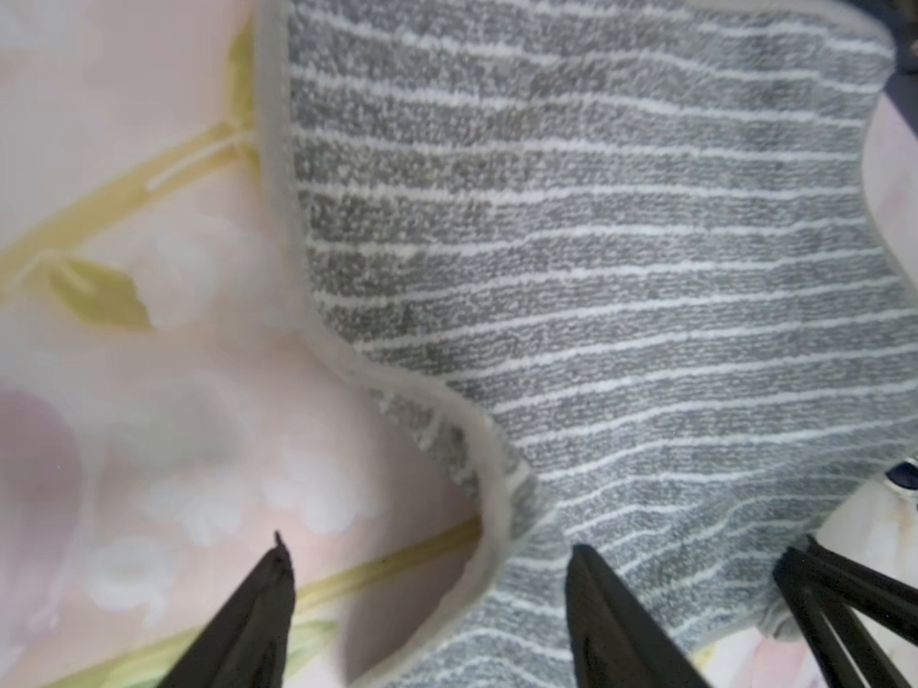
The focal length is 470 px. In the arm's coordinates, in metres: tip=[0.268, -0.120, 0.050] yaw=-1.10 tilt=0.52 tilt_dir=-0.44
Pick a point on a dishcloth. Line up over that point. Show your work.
Dishcloth: pixel (603, 285)
Spot straight below the gripper: (372, 477)
Error right in the image ≈ 0.070 m
Error up in the image ≈ 0.049 m
Image right, in the arm's axes = (cos(yaw), sin(yaw)) = (cos(-1.10), sin(-1.10)) = (0.454, -0.891)
Image up, in the arm's axes = (-sin(yaw), cos(yaw)) = (0.891, 0.454)
Move = error right × image right + error up × image up = 0.070 × (0.454, -0.891) + 0.049 × (0.891, 0.454) = (0.075, -0.040) m
Target = tip + move = (0.268, -0.120) + (0.075, -0.040) = (0.343, -0.160) m
Length of the move = √(0.075² + (-0.040)²) = 0.085 m
Lined up already (within 0.02 m)? 0.085 ≥ 0.02, so no
